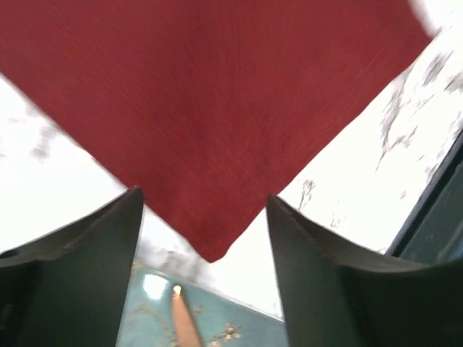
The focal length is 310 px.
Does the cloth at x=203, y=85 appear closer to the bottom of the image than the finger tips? no
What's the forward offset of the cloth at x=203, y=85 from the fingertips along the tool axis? 4 in
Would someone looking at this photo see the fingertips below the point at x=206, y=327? no
